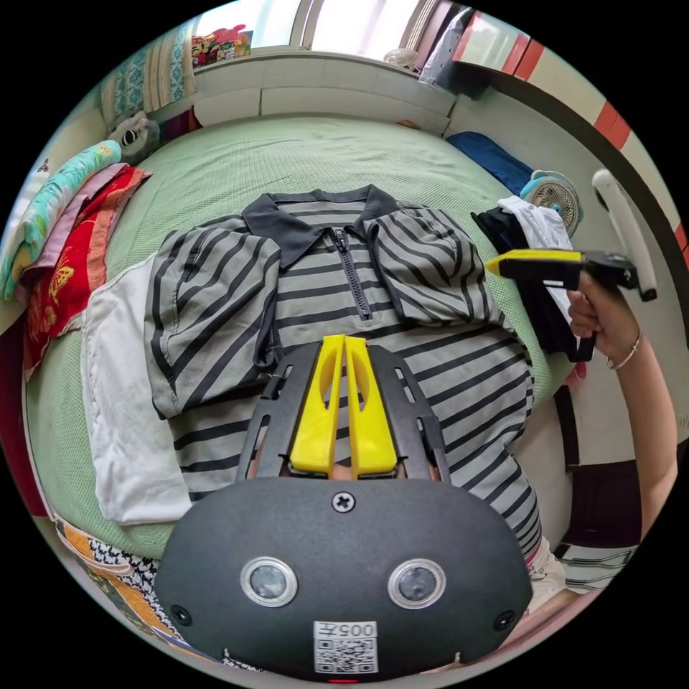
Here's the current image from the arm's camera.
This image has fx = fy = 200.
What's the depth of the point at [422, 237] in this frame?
0.304m
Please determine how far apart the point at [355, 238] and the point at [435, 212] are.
0.223m
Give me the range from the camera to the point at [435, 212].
0.357m
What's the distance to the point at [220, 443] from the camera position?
0.187m
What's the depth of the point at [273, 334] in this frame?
0.225m
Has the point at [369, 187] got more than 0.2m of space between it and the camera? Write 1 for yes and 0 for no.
1
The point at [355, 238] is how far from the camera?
0.299m
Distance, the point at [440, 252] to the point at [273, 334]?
0.275m
